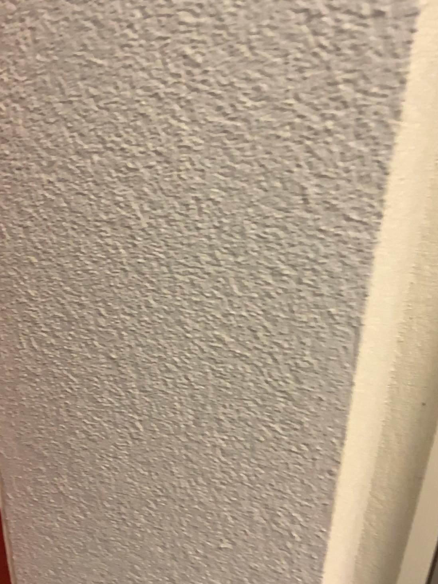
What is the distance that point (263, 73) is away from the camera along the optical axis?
0.33 m

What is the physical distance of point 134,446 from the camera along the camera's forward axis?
487 mm

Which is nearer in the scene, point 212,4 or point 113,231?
point 212,4

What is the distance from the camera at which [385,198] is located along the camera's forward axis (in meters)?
0.34

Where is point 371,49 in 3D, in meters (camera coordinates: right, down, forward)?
(0.07, -0.12, 0.31)

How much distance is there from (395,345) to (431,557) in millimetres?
264

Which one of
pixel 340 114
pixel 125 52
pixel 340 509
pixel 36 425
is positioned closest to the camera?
pixel 340 114

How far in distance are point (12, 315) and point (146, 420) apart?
132 mm

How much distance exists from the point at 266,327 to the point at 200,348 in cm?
5

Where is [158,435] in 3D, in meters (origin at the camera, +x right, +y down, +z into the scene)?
(-0.04, 0.11, 0.47)

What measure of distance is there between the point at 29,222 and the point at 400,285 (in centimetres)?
27

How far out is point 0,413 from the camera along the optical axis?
1.79 feet

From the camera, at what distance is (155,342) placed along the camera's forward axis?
44cm

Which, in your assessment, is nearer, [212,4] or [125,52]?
[212,4]

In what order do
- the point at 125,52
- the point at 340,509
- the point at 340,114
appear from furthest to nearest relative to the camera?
the point at 340,509 > the point at 125,52 > the point at 340,114

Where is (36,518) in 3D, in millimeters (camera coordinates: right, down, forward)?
(-168, 209, 588)

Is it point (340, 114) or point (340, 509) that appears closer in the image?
point (340, 114)

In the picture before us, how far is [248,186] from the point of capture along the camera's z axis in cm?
36

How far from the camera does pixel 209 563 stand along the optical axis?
503 mm

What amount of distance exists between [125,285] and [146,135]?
103 millimetres

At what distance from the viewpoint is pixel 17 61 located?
0.40 meters

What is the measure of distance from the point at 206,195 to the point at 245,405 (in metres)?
0.14

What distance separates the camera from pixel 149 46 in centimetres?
35
